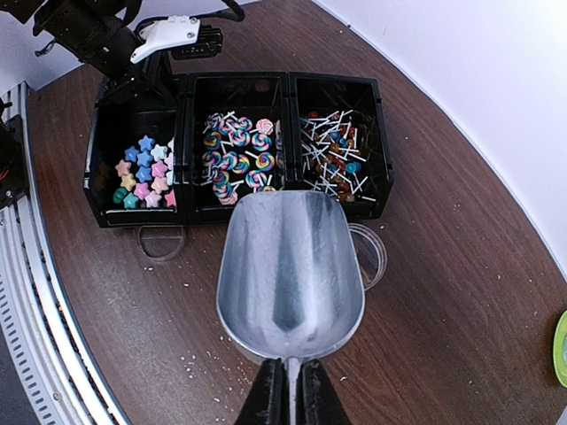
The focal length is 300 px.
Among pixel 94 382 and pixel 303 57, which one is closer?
pixel 94 382

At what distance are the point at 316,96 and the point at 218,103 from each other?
0.463 ft

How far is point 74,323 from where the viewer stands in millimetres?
295

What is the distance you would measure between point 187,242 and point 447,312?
363mm

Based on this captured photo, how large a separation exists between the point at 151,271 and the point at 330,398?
1.073 ft

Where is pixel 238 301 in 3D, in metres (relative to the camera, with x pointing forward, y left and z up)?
(0.116, 0.020, -0.036)

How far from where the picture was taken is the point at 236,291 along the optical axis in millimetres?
118

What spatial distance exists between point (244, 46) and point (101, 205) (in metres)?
0.40

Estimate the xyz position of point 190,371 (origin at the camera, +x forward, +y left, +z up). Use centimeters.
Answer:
(29.8, 11.1, -18.4)

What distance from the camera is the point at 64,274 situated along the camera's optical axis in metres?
0.32

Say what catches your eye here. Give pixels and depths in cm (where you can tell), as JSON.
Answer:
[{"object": "metal scoop", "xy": [291, 275], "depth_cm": 13.3}, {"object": "candies", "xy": [235, 155], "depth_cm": 38.6}, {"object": "clear ring", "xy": [161, 242]}, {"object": "black tray", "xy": [183, 133], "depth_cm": 32.5}]

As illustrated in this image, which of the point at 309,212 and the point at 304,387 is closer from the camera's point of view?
the point at 304,387

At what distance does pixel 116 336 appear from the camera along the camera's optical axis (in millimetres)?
300

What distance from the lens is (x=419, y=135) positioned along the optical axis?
0.48m

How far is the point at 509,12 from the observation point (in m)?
0.31

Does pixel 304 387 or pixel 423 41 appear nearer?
pixel 304 387

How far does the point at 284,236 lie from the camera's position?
0.15 metres

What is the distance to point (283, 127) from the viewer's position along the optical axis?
35.6cm
